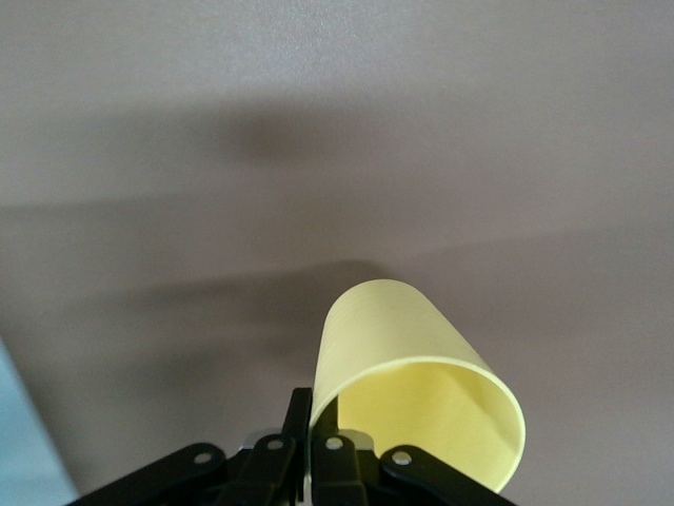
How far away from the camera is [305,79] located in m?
0.193

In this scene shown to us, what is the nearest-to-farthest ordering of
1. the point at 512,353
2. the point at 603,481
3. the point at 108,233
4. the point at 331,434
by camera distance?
the point at 331,434 < the point at 108,233 < the point at 512,353 < the point at 603,481

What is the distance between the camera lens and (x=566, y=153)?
0.223 m

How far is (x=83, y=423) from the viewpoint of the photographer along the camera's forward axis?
0.267 m

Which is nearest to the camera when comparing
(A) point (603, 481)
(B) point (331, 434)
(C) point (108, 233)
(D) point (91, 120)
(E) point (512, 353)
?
(B) point (331, 434)

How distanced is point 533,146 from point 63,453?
14.04 inches

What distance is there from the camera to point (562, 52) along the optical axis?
0.200 m

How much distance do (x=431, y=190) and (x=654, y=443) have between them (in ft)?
1.016

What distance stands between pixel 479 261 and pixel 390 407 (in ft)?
0.334

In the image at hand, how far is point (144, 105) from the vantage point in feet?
0.626

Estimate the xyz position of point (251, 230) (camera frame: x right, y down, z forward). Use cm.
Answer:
(-4.9, -1.5, 22.3)

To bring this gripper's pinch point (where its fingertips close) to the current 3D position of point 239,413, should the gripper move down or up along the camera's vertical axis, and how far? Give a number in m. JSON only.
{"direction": "down", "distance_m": 0.045}

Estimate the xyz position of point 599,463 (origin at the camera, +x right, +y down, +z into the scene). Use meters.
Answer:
(0.220, 0.175, 0.344)

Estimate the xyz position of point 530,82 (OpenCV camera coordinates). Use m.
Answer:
(0.096, -0.088, 0.205)

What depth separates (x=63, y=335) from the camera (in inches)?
9.38

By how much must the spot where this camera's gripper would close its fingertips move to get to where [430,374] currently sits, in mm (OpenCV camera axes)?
(58, -1, 50)

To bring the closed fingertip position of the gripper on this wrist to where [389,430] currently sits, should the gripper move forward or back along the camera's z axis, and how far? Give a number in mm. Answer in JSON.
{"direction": "forward", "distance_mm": 33}

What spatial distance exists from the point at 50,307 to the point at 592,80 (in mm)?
318

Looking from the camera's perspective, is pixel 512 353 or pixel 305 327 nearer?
pixel 305 327

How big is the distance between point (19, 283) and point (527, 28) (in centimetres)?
29.4

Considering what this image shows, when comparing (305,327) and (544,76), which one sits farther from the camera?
(305,327)

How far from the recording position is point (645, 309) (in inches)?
10.90

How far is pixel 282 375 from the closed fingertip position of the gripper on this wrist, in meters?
0.108

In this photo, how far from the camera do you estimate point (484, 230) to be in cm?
23.8

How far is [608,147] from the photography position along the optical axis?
0.224 m

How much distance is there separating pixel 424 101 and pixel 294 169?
0.243 feet

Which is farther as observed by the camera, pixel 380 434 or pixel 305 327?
pixel 305 327
